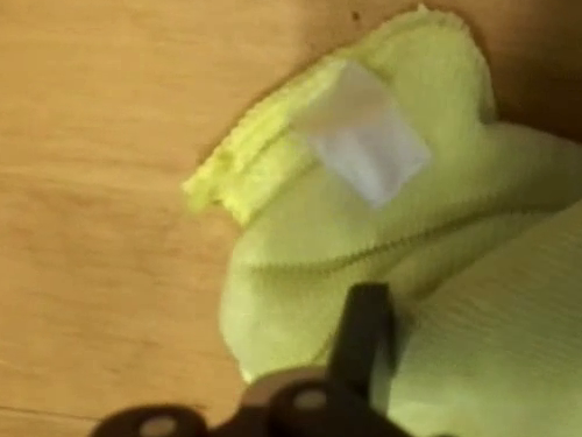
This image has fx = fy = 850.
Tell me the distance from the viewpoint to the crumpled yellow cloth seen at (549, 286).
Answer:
Close to 15.2 cm.
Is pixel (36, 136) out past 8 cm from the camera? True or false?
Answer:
True
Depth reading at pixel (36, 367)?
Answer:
Maybe 24.2 cm.
